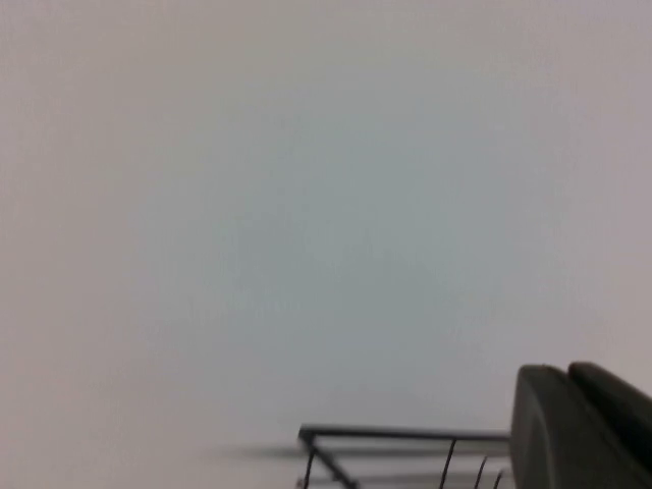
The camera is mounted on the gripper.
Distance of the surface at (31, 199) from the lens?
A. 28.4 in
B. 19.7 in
B. 19.7 in
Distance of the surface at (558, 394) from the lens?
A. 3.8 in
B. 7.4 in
A. 3.8 in
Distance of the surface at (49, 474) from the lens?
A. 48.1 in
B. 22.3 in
B. 22.3 in
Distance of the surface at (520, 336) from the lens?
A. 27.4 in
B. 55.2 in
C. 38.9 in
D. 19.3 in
A. 27.4 in
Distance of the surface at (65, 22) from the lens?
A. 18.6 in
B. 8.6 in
A. 18.6 in
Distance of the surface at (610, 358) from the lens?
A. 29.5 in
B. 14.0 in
A. 29.5 in
